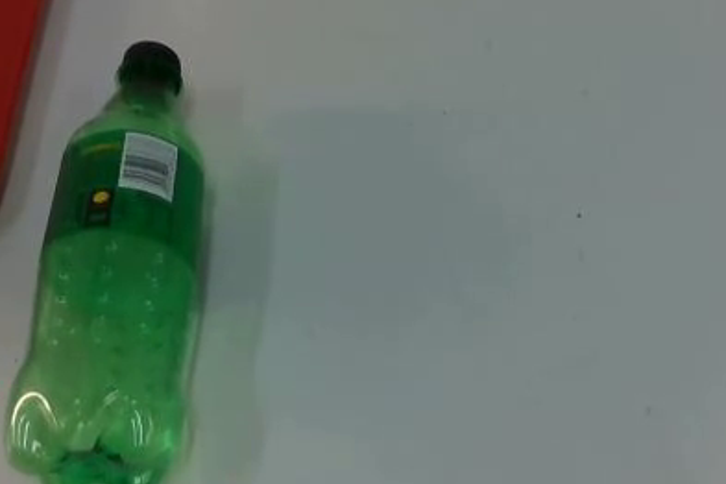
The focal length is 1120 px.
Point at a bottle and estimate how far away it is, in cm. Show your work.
Location: (96, 409)
Endpoints: (42, 265), (196, 281)
Span in the image = √((196 - 42)² + (281 - 265)²) = 155 px
True span ≈ 6.1 cm
Depth = focal length · true span / span in the image = 1120 · 6.1 / 155 = 44.1 cm
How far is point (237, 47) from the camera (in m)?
0.625
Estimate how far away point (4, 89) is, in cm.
60.6
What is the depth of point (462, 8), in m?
0.638
